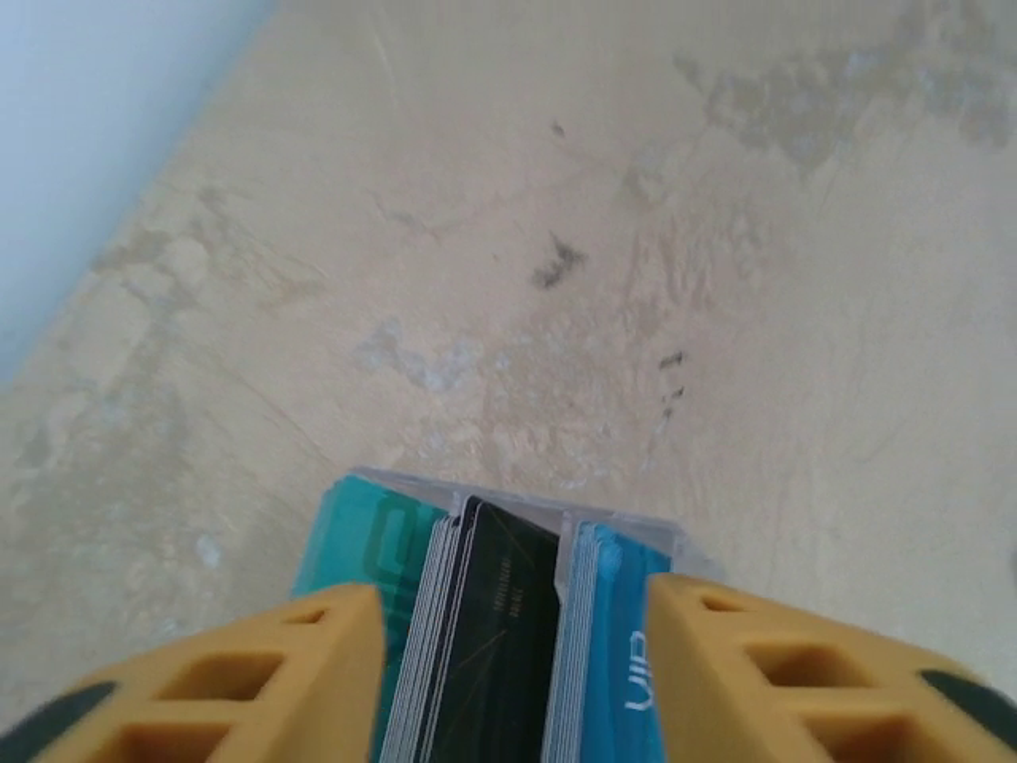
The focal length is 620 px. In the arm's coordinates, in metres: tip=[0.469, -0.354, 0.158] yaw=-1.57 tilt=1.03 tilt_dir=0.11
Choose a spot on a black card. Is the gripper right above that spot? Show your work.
Black card: at (493, 698)
Going straight down, the gripper lands at: (563, 674)
Gap right in the picture ≈ -0.019 m
Gap up in the picture ≈ -0.005 m
Picture right, in the arm's axes = (cos(yaw), sin(yaw)) = (cos(-1.57), sin(-1.57)) = (0.001, -1.000)
Picture up, in the arm's axes = (-sin(yaw), cos(yaw)) = (1.000, 0.001)
Move = gap right × picture right + gap up × picture up = -0.019 × (0.001, -1.000) + (-0.005) × (1.000, 0.001) = (-0.005, 0.019) m
Goal = tip + move = (0.469, -0.354) + (-0.005, 0.019) = (0.464, -0.335) m
Distance to move = √((-0.005)² + 0.019²) = 0.01965 m
Lined up (within 0.02 m)? 0.01965 < 0.02, so yes
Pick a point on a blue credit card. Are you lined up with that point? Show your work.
Blue credit card: at (620, 711)
Going straight down, the gripper lands at: (563, 674)
Gap right in the picture ≈ 0.013 m
Gap up in the picture ≈ -0.008 m
Picture right, in the arm's axes = (cos(yaw), sin(yaw)) = (cos(-1.57), sin(-1.57)) = (0.001, -1.000)
Picture up, in the arm's axes = (-sin(yaw), cos(yaw)) = (1.000, 0.001)
Move = gap right × picture right + gap up × picture up = 0.013 × (0.001, -1.000) + (-0.008) × (1.000, 0.001) = (-0.008, -0.013) m
Goal = tip + move = (0.469, -0.354) + (-0.008, -0.013) = (0.461, -0.367) m
Distance to move = √((-0.008)² + (-0.013)²) = 0.015 m
Lined up (within 0.02 m)? 0.015 < 0.02, so yes
